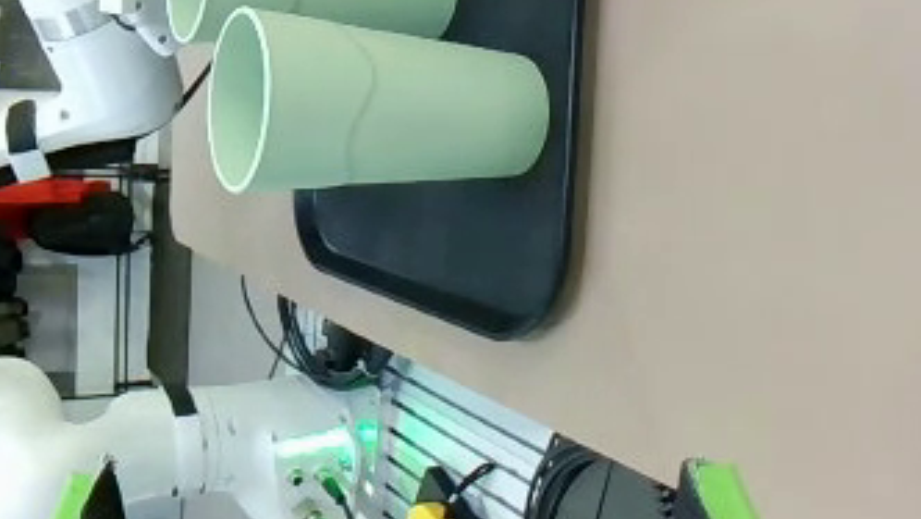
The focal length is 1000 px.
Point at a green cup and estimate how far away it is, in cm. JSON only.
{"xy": [320, 104], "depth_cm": 44.1}
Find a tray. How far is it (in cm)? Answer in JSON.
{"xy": [472, 253], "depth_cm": 57.4}
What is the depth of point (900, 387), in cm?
32.2
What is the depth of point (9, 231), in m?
4.05
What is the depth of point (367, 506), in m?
0.98
